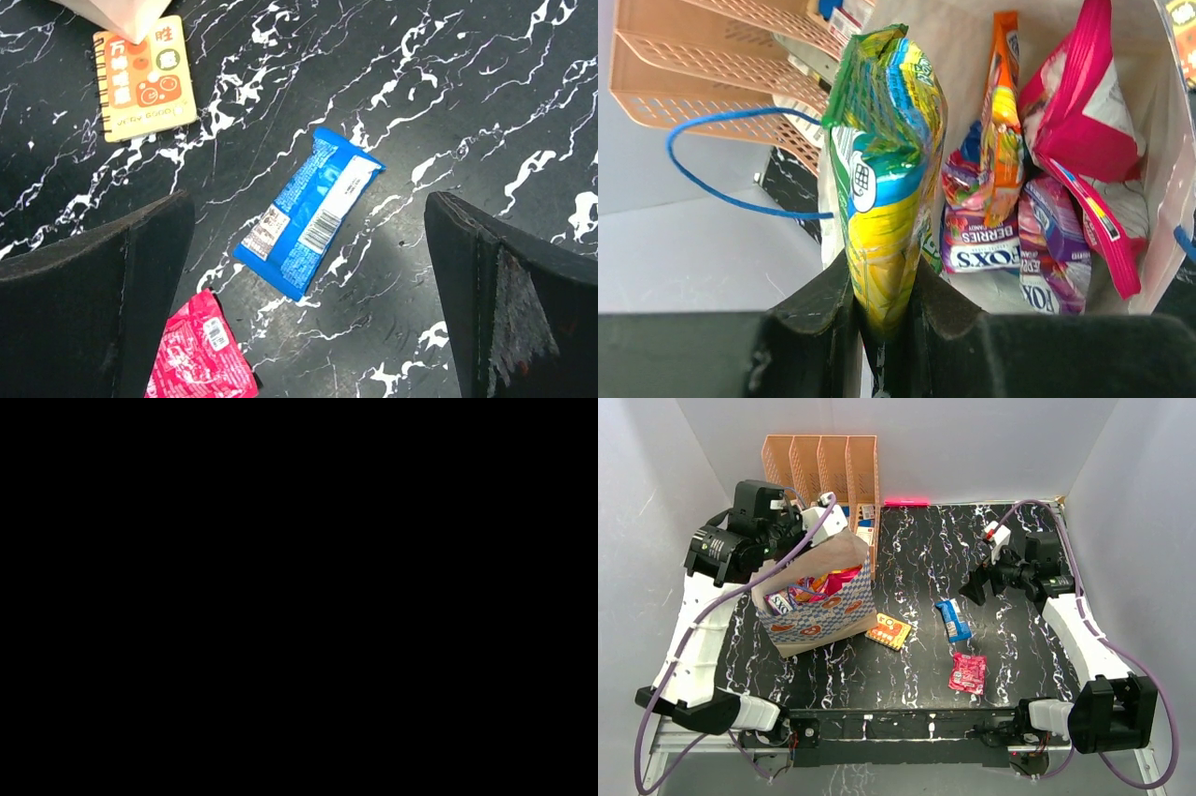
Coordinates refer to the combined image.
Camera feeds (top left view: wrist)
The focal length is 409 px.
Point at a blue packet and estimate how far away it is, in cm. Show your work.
Position in the image: (316, 201)
Opposite edges: (264, 279), (355, 145)
Size in pixels = √((355 − 264)² + (279 − 145)²) = 162 px
Actual size ≈ 12.7 cm
Distance = focal length × actual size ÷ size in pixels = 409 × 12.7 ÷ 162 = 32.1 cm
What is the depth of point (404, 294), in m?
0.312
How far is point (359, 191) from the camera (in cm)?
31.2
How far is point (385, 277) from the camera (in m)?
0.315
